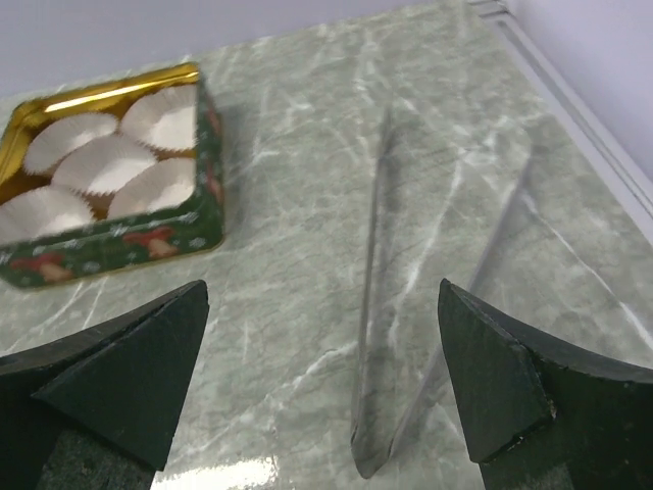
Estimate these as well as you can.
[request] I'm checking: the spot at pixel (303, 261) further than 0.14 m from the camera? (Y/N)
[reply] Y.
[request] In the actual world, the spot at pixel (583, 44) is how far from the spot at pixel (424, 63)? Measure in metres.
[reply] roughly 0.143 m
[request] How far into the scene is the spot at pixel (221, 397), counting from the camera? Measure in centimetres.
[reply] It's 24.3 cm away.
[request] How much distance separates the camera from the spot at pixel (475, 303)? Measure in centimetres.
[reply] The depth is 11.9 cm.
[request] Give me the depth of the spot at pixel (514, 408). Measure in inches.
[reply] 3.3 in or so.
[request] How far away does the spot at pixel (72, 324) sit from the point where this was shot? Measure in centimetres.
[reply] I'd estimate 28.5 cm.
